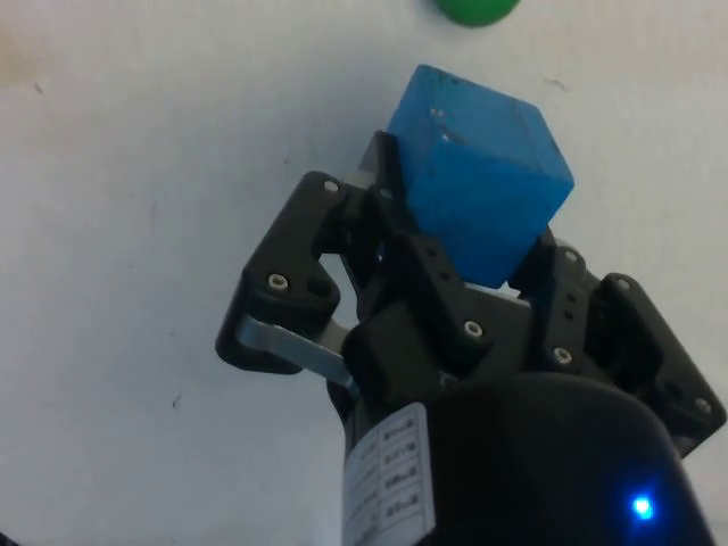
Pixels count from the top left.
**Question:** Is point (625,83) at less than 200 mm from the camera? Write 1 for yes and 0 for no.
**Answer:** 0

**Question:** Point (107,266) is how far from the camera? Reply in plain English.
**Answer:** Around 416 mm.

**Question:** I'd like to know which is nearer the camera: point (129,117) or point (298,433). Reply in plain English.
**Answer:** Point (129,117) is nearer.

